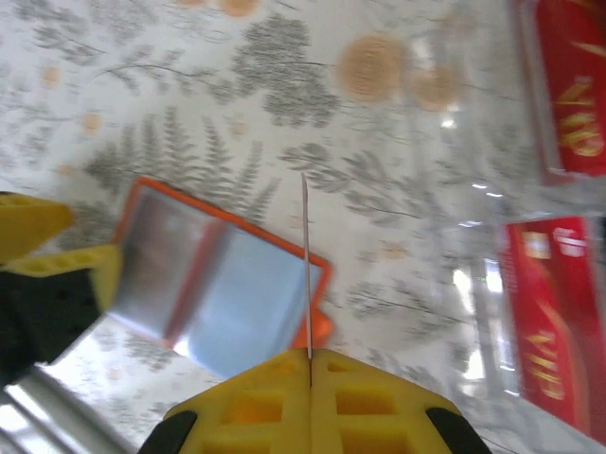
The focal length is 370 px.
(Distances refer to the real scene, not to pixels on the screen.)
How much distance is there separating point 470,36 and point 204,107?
0.173 m

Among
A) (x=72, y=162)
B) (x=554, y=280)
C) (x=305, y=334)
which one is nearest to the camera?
(x=554, y=280)

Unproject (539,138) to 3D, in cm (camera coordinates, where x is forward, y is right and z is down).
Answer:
(19.9, 12.7, -4.8)

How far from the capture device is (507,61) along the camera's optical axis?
203 mm

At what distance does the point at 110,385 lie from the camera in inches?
10.90

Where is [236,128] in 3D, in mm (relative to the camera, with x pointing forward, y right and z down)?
(249, -47, -66)

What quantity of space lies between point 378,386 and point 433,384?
0.167 m

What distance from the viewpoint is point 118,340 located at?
10.82 inches

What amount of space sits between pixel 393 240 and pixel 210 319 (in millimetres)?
129

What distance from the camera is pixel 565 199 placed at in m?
0.195

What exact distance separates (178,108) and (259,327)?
0.163 m

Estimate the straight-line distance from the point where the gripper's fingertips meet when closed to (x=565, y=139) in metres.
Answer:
0.134

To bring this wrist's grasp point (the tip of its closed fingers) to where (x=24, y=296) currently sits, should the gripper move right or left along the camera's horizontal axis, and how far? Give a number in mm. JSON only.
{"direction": "left", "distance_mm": 134}

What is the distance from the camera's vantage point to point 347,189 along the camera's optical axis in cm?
22.8

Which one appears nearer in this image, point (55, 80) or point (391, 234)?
point (391, 234)

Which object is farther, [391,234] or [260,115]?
[260,115]

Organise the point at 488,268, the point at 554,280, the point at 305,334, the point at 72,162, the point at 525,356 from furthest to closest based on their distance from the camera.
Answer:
the point at 72,162, the point at 305,334, the point at 488,268, the point at 525,356, the point at 554,280

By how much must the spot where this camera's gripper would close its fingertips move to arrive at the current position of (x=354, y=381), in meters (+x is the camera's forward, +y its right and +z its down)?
(-0.021, 0.008, -0.005)

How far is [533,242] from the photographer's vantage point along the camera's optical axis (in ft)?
0.512

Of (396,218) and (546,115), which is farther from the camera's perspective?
(396,218)

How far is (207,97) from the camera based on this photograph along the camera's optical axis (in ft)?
0.836

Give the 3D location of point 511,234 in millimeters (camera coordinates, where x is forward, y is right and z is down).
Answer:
(170, 95, 3)

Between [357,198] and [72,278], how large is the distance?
16.3 cm

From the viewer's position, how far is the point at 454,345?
0.210m

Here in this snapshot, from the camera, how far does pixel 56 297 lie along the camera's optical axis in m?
0.187

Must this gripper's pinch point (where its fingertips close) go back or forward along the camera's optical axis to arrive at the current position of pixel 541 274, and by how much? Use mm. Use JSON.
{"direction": "forward", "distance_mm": 61}

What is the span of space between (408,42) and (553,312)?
0.165 m
